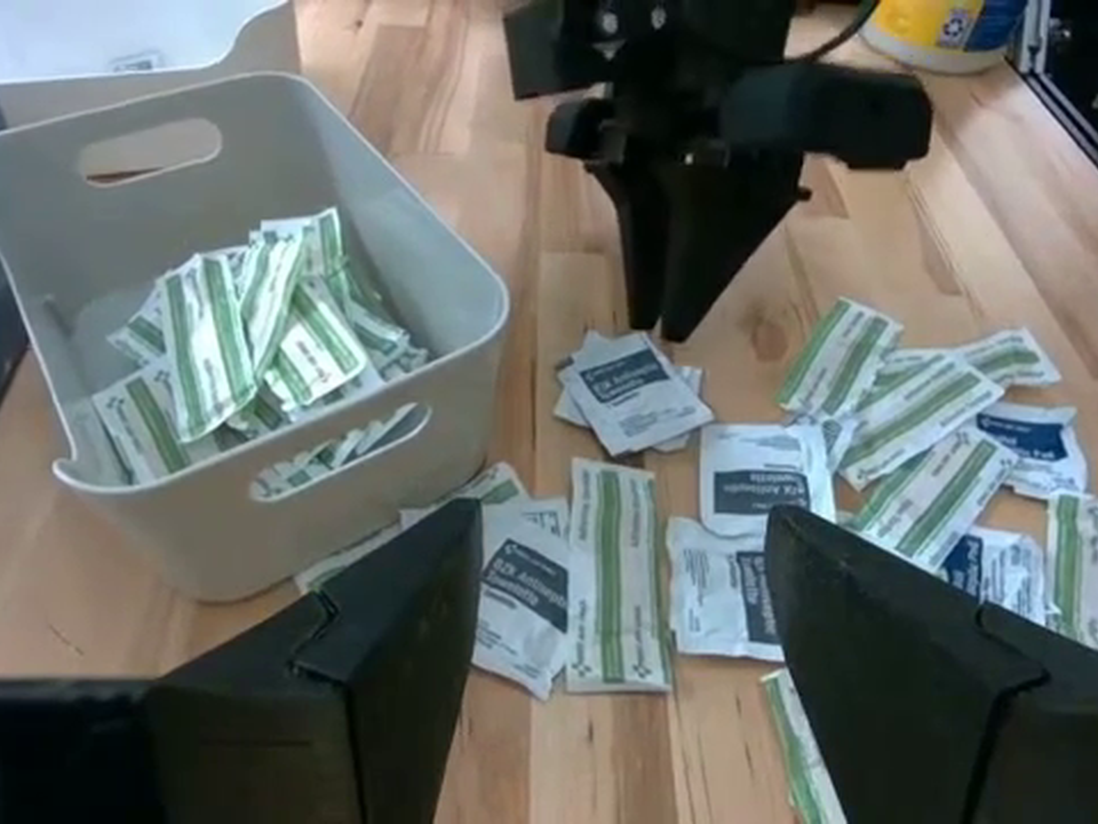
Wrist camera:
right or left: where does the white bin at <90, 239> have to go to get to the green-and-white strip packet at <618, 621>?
right
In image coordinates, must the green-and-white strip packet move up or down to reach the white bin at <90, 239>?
up
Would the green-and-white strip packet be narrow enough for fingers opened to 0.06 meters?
yes
